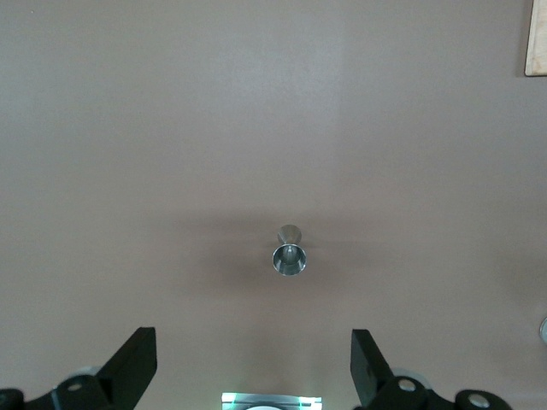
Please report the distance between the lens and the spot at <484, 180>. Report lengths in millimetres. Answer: about 552 mm
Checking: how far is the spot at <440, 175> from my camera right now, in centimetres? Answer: about 55 cm
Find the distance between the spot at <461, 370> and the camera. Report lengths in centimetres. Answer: about 64 cm
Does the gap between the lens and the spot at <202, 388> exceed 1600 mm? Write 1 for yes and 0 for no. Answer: 0
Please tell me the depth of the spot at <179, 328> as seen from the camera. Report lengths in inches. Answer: about 25 in
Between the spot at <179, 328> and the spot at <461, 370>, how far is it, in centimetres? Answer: about 56 cm
